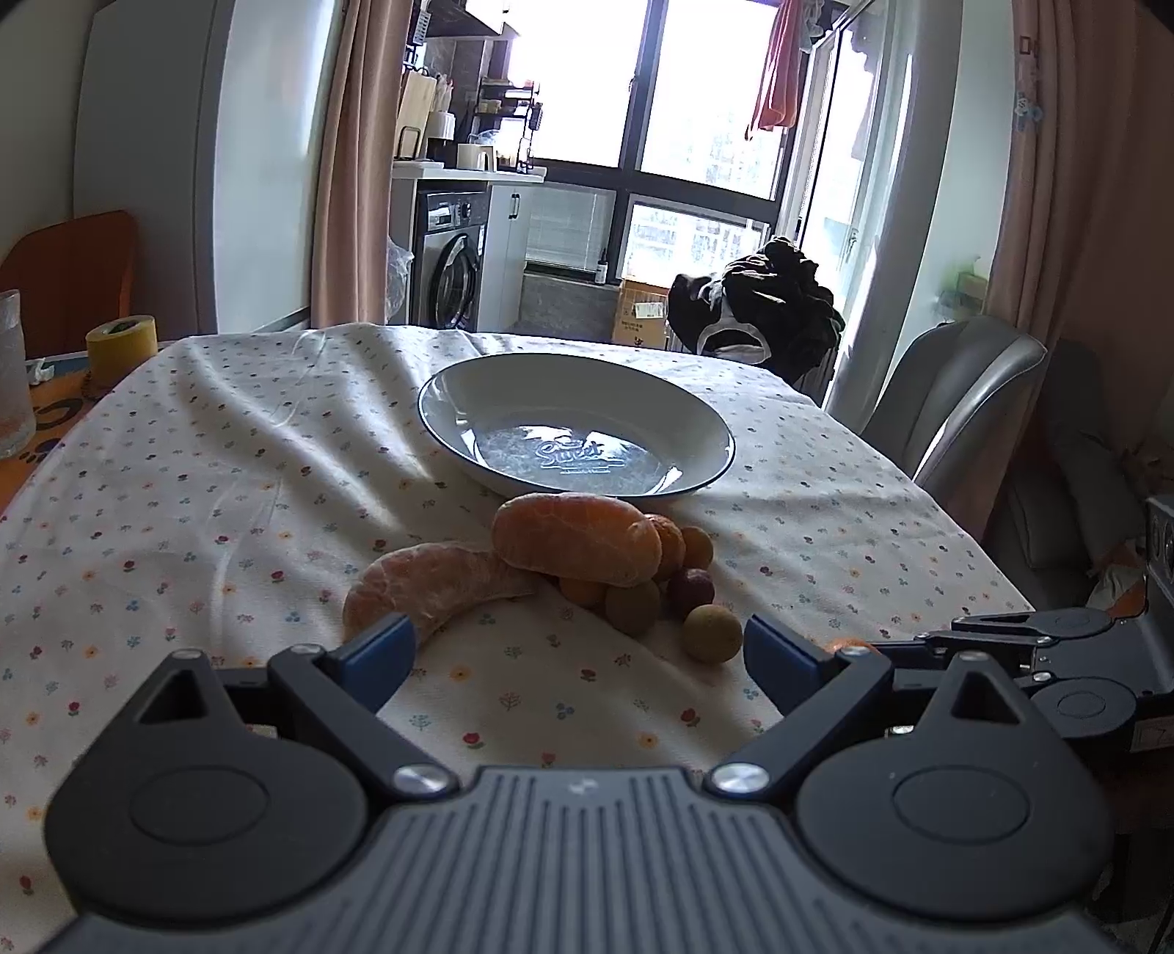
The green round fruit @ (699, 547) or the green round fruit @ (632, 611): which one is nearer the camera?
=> The green round fruit @ (632, 611).
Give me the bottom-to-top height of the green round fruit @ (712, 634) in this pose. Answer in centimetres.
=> Around 2.1 centimetres.
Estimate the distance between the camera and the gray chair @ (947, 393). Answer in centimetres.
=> Around 102.4 centimetres.
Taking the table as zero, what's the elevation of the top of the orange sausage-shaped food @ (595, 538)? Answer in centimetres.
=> Around 4.9 centimetres.
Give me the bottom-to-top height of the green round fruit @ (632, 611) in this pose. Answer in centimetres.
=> Around 2.1 centimetres.
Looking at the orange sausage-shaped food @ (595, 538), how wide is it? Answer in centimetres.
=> Around 3.7 centimetres.
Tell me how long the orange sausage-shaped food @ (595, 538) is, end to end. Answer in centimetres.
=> Around 7.6 centimetres.
